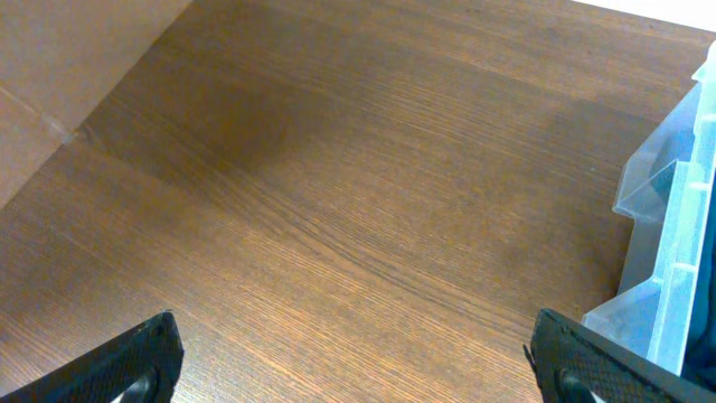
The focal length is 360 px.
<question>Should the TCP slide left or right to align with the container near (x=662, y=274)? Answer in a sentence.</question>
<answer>For the container, it's right.</answer>
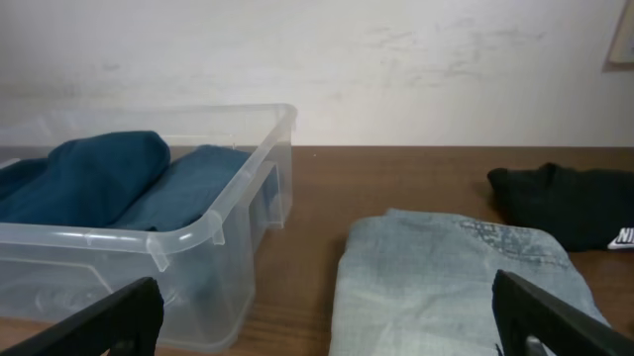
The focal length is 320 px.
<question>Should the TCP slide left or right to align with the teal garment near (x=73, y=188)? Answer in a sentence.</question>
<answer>For the teal garment near (x=73, y=188), it's left.</answer>
